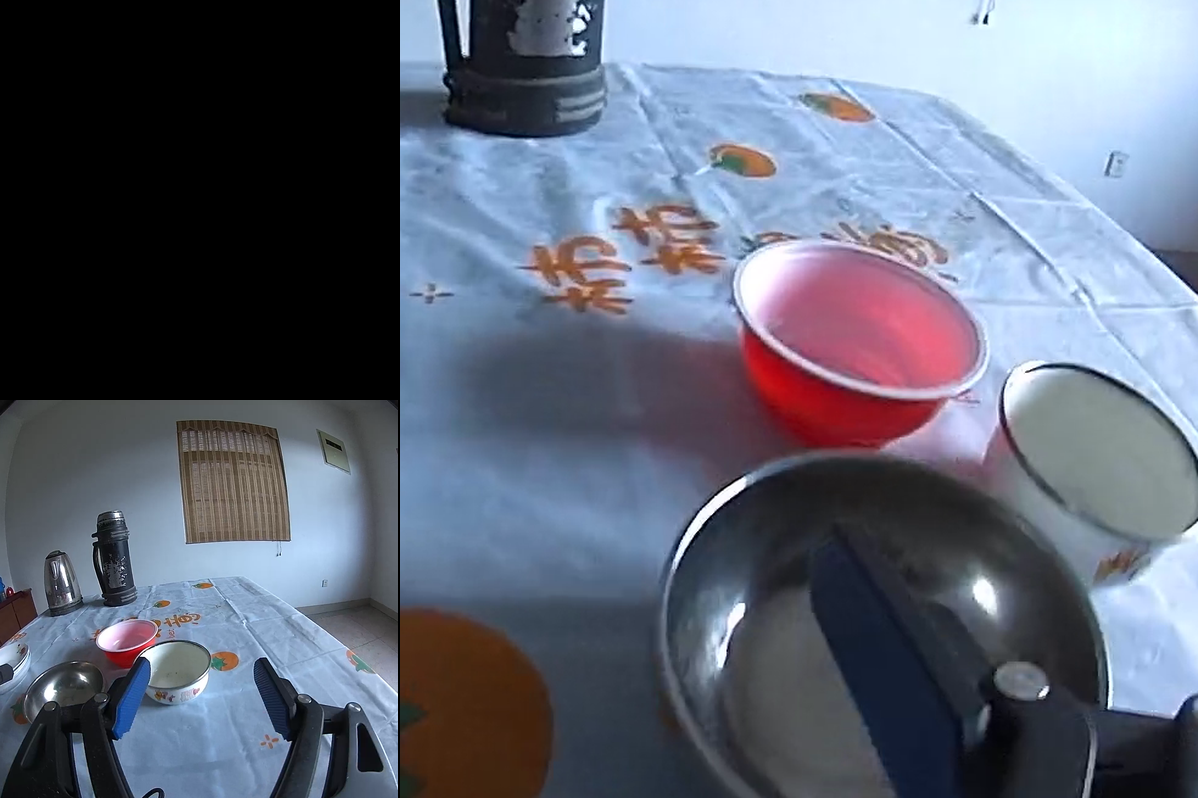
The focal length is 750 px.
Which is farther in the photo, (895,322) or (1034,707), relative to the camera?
(895,322)

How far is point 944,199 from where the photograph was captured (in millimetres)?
593

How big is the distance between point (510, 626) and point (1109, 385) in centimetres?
27.6

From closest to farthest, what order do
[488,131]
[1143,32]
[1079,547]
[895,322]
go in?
[1079,547], [895,322], [488,131], [1143,32]

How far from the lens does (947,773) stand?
7.8cm

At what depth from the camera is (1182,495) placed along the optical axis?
11.72 inches

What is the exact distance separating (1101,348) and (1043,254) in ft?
0.383

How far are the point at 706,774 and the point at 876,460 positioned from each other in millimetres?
112

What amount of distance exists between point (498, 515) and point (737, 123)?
0.478 m

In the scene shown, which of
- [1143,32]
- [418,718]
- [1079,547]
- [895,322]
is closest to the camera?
[418,718]

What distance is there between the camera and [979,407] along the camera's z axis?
378mm

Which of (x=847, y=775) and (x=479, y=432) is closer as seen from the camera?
(x=847, y=775)

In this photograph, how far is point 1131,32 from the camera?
2.148 m

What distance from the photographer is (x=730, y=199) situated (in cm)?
50.2

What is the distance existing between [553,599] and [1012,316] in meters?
0.341

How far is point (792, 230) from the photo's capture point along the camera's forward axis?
0.482 meters

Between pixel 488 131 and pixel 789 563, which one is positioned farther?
pixel 488 131

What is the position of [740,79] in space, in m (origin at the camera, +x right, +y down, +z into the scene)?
(-0.049, -0.338, 0.747)

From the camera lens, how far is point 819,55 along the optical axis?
1.890 meters

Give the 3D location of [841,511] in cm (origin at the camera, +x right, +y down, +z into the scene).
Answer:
(1.4, 3.4, 22.7)

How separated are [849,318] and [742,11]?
1683mm

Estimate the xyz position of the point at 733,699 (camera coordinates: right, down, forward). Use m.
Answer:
(-0.014, 0.083, 0.195)

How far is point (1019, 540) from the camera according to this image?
0.740ft
